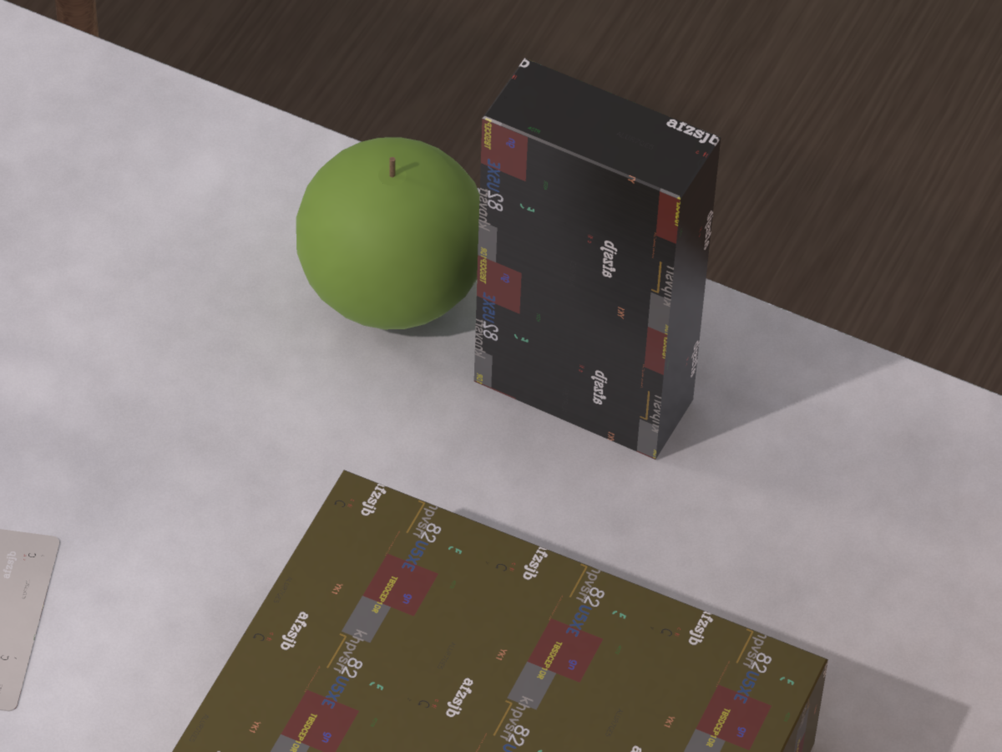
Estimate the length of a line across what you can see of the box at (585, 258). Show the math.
Physical span ≈ 9.3 cm
Endpoints: (478, 247), (707, 271)
Span in the image = sqrt((707 - 478)^2 + (271 - 247)^2) = 230 px
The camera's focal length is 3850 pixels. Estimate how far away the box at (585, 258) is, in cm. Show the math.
Distance = focal length * physical span / span in the image = 3850 * 9.3 / 230 = 155.7 cm
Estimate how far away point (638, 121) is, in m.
1.51
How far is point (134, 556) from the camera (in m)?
1.58
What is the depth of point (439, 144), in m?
2.91
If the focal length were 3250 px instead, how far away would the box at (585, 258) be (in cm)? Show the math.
Distance = focal length * physical span / span in the image = 3250 * 9.3 / 230 = 131.4 cm
